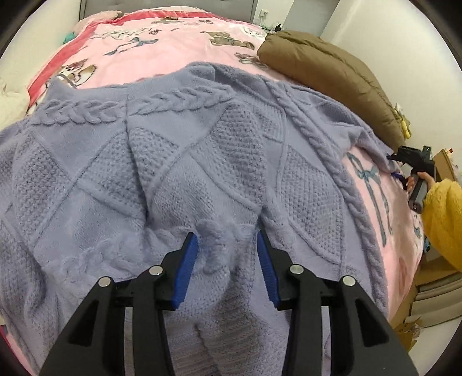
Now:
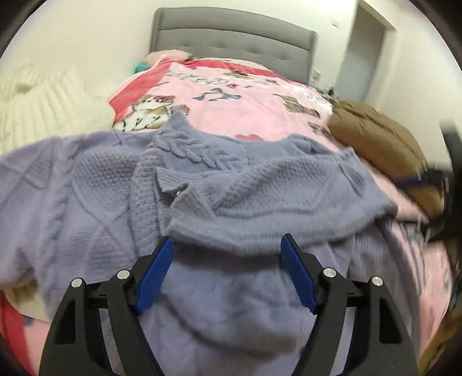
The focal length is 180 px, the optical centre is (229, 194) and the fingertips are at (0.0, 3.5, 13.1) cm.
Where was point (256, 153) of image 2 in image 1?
[139, 92]
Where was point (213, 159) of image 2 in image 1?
[82, 114]
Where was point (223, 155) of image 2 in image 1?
[94, 106]
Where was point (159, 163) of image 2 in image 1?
[31, 139]
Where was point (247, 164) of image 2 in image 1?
[124, 106]
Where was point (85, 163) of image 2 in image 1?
out of view
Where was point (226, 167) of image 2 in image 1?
[98, 118]
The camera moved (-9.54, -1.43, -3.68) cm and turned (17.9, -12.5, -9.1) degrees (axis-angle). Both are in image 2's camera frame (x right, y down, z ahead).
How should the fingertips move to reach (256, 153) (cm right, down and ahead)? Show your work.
Same point in image 1: (139, 92)
Lens distortion: too large to triangulate
Estimated depth: about 26.8 cm
Right of the camera: about 4.2 cm
Down from the camera: about -6.3 cm
From the fingertips = (right, down, depth) - fingertips = (4.2, -6.3, 26.8) - (0.0, 3.5, 13.1) = (4.2, -9.8, 13.7) cm
Between the fingers? no
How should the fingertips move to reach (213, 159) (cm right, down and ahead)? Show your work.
Same point in image 1: (82, 114)
Lens distortion: too large to triangulate
Estimated depth: about 23.1 cm
Right of the camera = (x - centre x) * depth / focal length = (213 - 229) * 23.1 / 180 = -2.1 cm
Down from the camera = (y - centre y) * depth / focal length = (159 - 194) * 23.1 / 180 = -4.5 cm
From the fingertips = (right, down, depth) - fingertips = (-2.1, -4.5, 23.1) - (0.0, 3.5, 13.1) = (-2.1, -8.0, 10.0) cm
Between the fingers? no
